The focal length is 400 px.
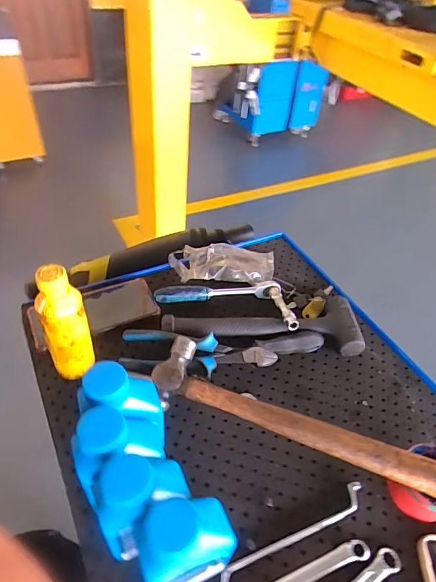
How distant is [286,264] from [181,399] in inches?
11.98

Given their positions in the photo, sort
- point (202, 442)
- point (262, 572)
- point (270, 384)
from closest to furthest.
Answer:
point (262, 572) → point (202, 442) → point (270, 384)

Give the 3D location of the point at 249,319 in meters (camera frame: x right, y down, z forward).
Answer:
(0.045, 0.041, 0.571)

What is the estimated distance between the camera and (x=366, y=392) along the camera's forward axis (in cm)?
52.6

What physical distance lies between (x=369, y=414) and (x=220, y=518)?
0.26 m

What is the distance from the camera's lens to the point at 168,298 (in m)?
0.60

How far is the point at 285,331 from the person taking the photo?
55.8 centimetres

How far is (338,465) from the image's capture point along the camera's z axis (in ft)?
1.44

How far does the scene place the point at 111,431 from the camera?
31.7 cm

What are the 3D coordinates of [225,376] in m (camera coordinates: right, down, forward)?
(0.009, 0.114, 0.527)

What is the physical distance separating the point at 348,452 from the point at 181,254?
41.0 centimetres

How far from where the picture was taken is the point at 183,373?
1.582ft

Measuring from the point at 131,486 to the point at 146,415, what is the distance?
0.10 m

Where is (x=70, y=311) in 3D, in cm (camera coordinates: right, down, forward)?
(-16.0, 2.3, 43.1)

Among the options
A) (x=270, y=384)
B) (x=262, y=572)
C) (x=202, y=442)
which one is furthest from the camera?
(x=270, y=384)

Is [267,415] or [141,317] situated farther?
[141,317]

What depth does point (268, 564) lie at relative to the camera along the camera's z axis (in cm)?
37.7

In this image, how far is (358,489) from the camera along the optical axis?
42.4 cm

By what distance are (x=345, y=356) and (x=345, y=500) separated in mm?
195

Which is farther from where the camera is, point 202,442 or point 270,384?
point 270,384

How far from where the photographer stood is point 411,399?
520mm

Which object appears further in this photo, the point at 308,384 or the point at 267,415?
the point at 308,384

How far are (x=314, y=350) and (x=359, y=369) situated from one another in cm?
6.4
